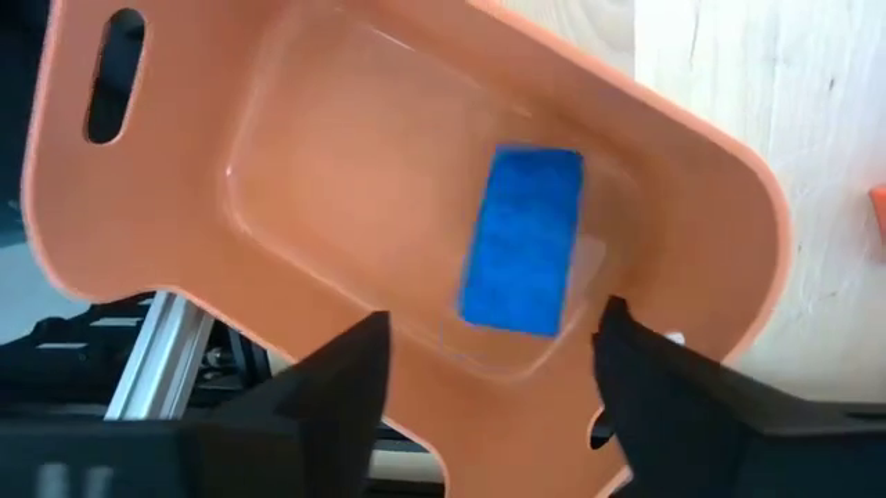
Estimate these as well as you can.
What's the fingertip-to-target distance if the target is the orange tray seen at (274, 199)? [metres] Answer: 0.150 meters.
